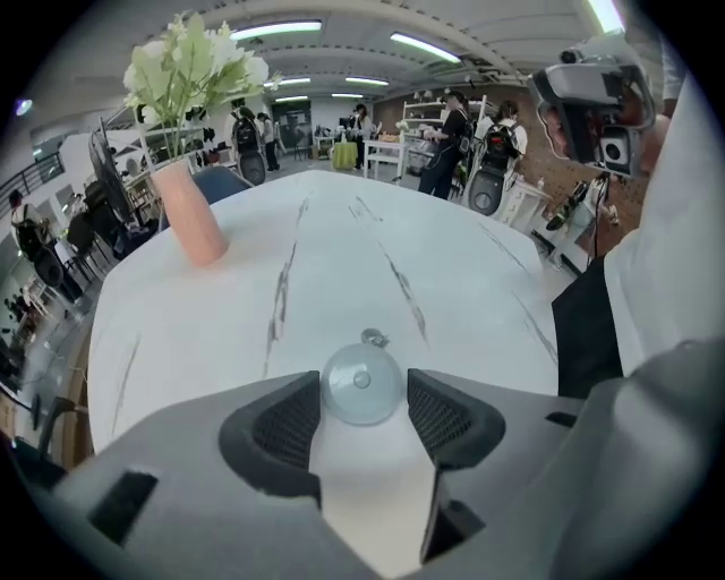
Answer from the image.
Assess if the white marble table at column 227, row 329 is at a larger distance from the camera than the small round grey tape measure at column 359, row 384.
Yep.
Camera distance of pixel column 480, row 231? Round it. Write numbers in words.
Twenty-eight centimetres.
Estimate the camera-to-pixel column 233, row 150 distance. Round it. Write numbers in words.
One hundred seventy-seven centimetres.
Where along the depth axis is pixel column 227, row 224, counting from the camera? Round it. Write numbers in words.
Twenty-six centimetres.
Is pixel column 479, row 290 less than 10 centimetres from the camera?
Nope.
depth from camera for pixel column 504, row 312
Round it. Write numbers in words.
Sixteen centimetres.
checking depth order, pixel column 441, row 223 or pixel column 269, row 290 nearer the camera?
Pixel column 269, row 290.
